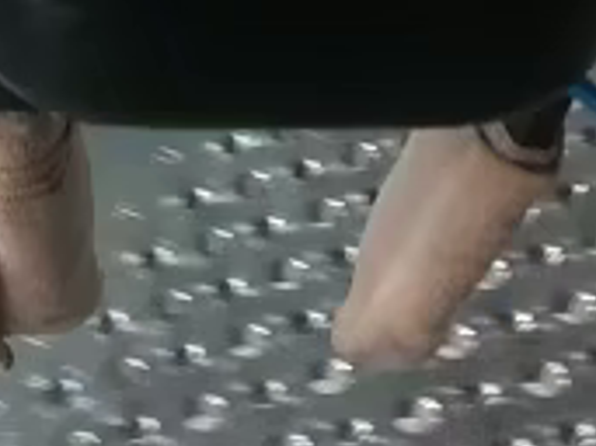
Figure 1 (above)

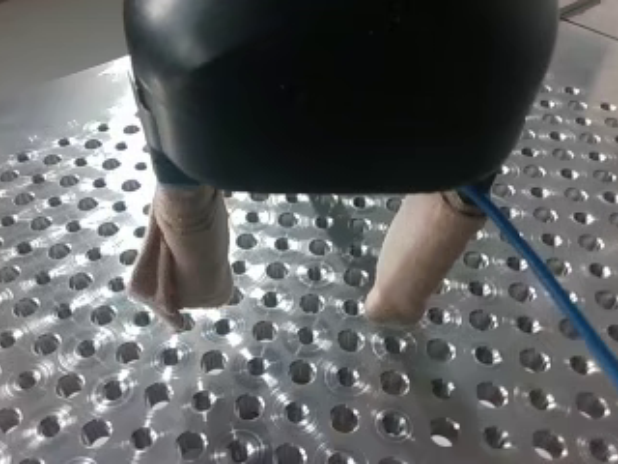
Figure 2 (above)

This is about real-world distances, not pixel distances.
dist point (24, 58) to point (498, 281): 0.295 m.
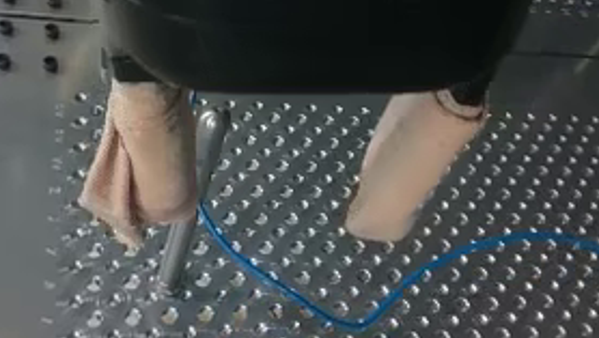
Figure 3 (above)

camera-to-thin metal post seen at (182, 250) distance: 0.325 m.
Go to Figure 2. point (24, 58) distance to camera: 0.343 m.
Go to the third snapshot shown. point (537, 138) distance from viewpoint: 0.517 m.
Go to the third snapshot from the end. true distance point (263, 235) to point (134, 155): 0.042 m.
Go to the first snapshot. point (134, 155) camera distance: 0.269 m.
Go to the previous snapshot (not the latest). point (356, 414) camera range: 0.172 m.
